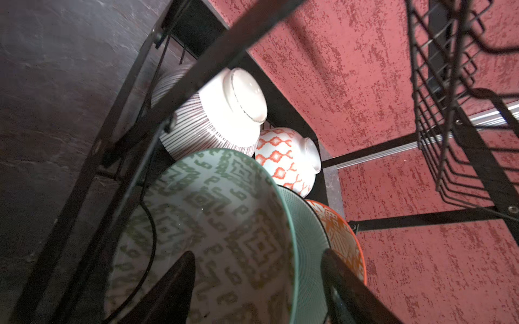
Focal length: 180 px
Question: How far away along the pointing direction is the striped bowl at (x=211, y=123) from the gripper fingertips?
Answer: 0.076 metres

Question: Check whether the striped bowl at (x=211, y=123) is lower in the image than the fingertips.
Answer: no

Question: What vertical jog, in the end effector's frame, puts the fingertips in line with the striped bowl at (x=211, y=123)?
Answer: up: 0.046 metres

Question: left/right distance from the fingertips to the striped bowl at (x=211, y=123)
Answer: left: 0.033 metres

